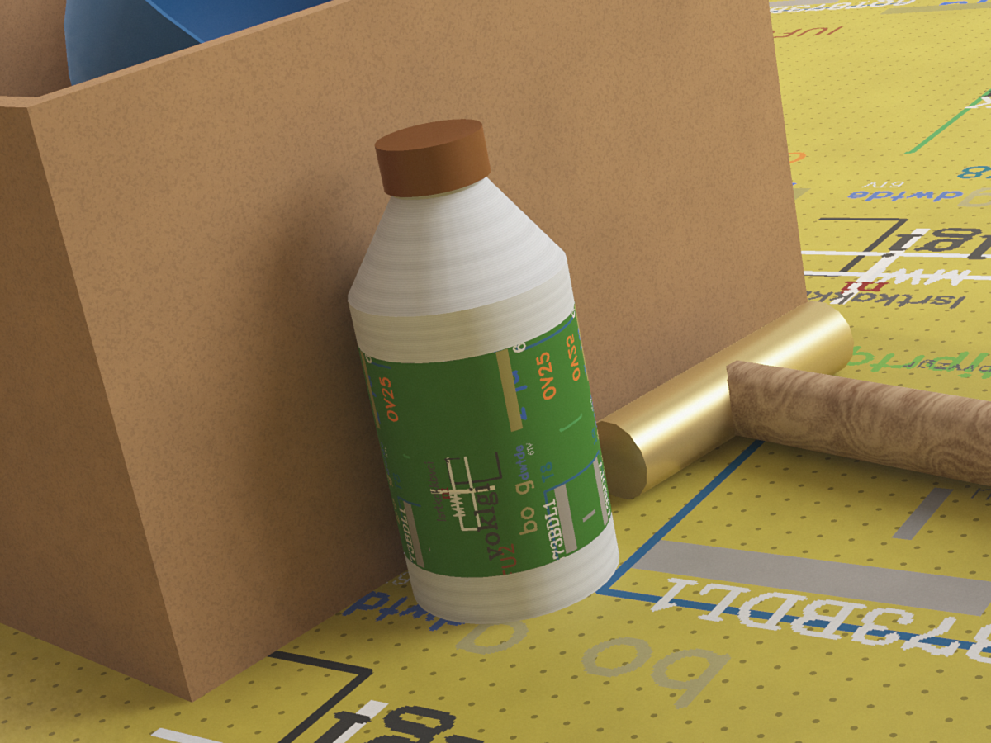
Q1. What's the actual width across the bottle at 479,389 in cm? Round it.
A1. Approx. 6 cm.

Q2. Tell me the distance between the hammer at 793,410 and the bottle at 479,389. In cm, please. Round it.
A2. Approx. 13 cm.

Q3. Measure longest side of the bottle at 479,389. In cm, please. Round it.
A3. Approx. 14 cm.

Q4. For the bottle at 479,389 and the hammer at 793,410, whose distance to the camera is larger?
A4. The hammer.

